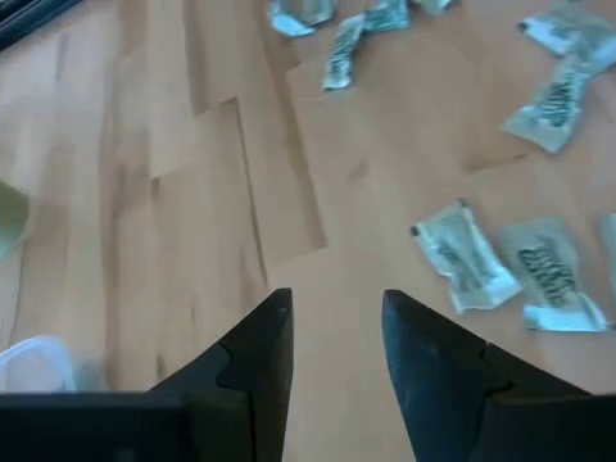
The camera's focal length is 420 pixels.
Question: From the camera's point of view, is the surface at x=14, y=317 or the surface at x=508, y=293 farther away?
Answer: the surface at x=14, y=317

Question: What's the camera's distance to the surface at x=207, y=239? No need to be exact.
Answer: 292 mm

Question: Estimate the real-world distance between the surface at x=235, y=77 and the surface at x=252, y=103. No need to be exact.
Answer: 37 mm

Question: Estimate the camera's range to the surface at x=223, y=236. No need to be exact.
Answer: 286 mm

Question: Going by depth from the camera, is the surface at x=235, y=77 the nearer one relative to the surface at x=415, y=59? (yes/no)
Answer: no

Question: distance camera the surface at x=252, y=103
No need to be exact.
Answer: 327 mm

